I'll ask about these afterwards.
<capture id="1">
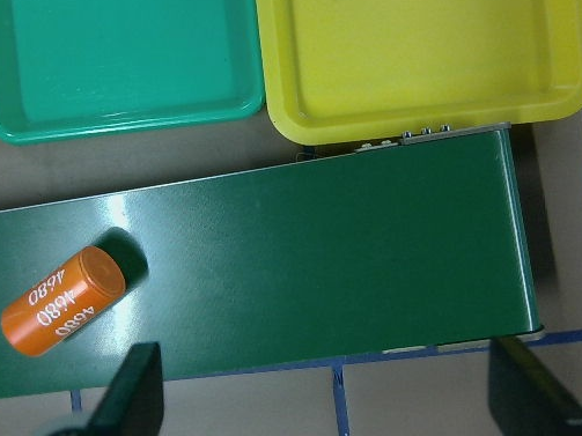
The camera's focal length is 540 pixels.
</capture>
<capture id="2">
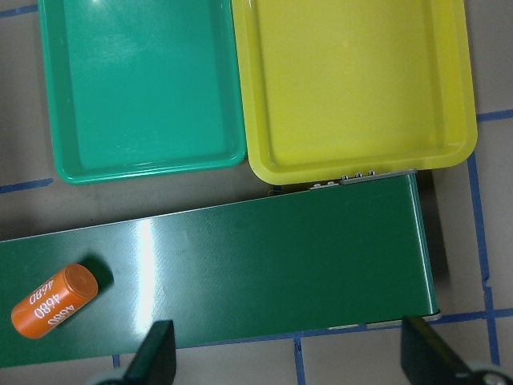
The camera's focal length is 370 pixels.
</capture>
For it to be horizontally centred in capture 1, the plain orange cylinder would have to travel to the right.
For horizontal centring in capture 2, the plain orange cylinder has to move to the right.
